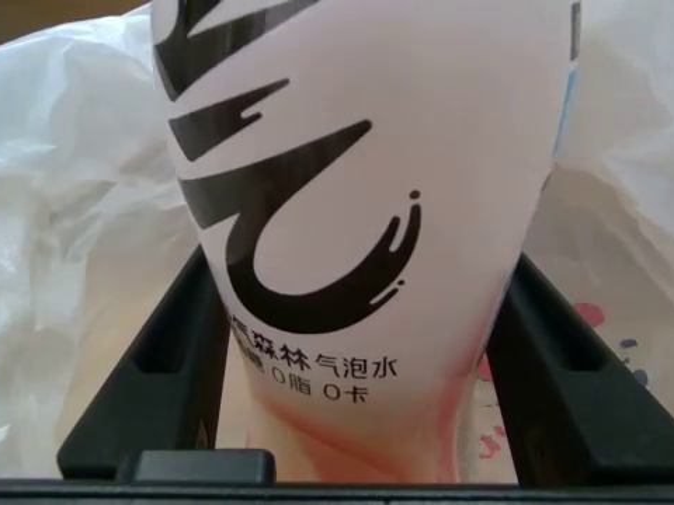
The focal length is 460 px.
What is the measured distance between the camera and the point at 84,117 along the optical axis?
13.3 cm

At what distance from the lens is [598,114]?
0.159 meters

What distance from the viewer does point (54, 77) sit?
0.407ft

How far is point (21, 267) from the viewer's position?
0.374 feet

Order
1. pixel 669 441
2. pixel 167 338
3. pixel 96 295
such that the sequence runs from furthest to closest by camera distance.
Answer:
pixel 96 295 → pixel 167 338 → pixel 669 441

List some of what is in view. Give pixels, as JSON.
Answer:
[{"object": "bottle", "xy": [350, 211]}]

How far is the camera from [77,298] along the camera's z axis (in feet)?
0.454

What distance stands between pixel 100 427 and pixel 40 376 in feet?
0.183

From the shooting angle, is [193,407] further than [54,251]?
No

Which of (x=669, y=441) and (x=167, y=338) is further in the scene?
(x=167, y=338)

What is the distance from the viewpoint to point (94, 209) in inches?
5.82

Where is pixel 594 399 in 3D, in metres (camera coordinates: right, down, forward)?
(0.042, 0.024, 0.076)

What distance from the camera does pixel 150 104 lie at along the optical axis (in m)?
0.147

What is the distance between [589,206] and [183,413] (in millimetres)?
188

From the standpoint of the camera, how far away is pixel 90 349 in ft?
0.467

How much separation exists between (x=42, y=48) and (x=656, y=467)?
16.2 centimetres

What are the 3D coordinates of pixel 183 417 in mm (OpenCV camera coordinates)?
(-25, 27, 74)
